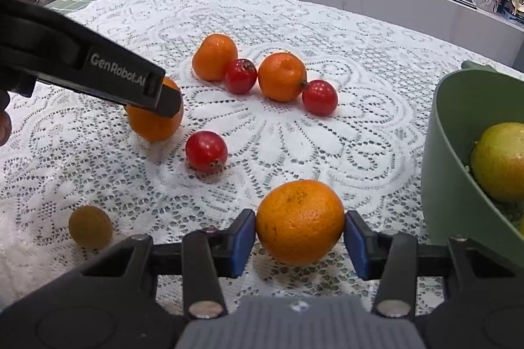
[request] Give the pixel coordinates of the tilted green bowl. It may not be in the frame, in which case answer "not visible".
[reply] (446, 161)
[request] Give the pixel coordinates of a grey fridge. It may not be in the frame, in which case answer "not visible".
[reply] not visible
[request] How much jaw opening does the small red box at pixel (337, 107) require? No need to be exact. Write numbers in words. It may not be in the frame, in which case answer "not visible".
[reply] not visible
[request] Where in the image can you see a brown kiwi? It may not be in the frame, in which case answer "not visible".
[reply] (90, 226)
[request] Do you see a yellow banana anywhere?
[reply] no
